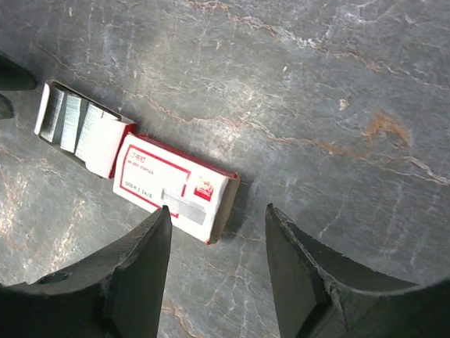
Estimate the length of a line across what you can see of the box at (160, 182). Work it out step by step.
True span ≈ 7.1 cm
Edges: (116, 164), (230, 212)
Span in the image = √((230 - 116)² + (212 - 164)²) = 124 px
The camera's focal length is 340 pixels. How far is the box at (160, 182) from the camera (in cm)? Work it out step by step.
Depth = focal length · true span / span in the image = 340 · 7.1 / 124 = 19.5 cm
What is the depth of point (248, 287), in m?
0.18
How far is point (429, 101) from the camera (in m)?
0.14
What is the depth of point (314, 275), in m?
0.08
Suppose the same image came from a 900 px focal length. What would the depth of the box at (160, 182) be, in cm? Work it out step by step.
Depth = focal length · true span / span in the image = 900 · 7.1 / 124 = 51.5 cm
